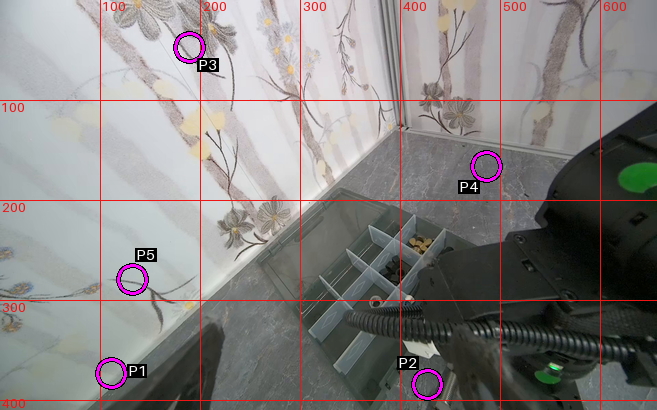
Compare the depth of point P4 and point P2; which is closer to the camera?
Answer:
I'd say point P2.
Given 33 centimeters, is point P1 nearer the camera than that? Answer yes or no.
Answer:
No.
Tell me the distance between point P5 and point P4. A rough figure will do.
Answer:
Close to 86 centimeters.
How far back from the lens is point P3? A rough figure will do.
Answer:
That's 44 centimeters.
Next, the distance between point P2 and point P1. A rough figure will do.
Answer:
Close to 65 centimeters.
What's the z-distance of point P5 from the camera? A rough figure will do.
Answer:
The camera is 48 centimeters from point P5.
